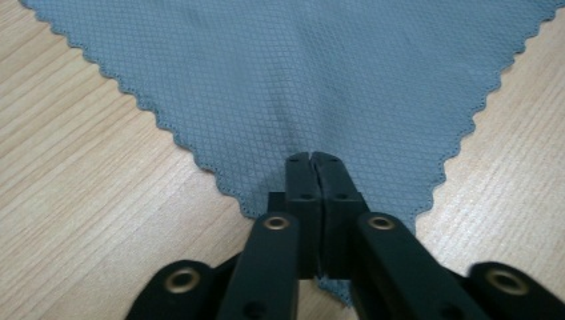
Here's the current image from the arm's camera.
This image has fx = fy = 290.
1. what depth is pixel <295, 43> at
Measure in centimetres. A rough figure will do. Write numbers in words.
thirteen centimetres
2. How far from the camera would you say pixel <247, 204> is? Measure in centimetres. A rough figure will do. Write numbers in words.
ten centimetres
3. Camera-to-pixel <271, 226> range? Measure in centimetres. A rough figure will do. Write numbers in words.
seven centimetres
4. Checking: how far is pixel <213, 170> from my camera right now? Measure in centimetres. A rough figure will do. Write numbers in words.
ten centimetres
